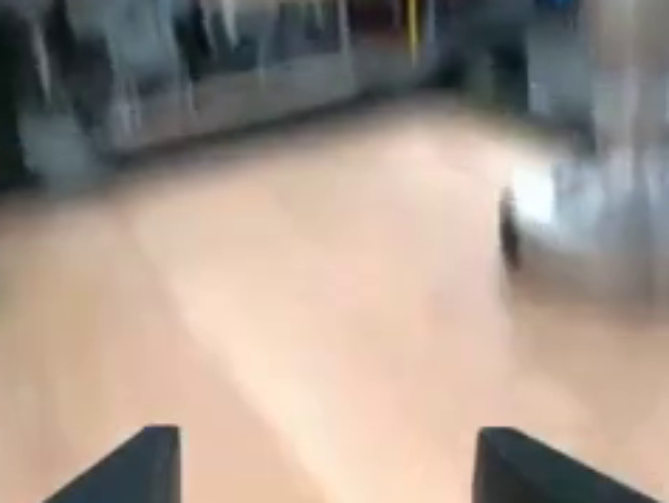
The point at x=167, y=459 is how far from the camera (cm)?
9 cm
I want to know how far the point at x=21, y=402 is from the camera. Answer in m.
0.41 m
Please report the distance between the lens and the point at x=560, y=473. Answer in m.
0.09 m
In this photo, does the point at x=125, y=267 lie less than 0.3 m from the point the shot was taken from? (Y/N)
N
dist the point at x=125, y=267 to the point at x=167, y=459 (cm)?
47 cm
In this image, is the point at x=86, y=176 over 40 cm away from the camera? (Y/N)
Y
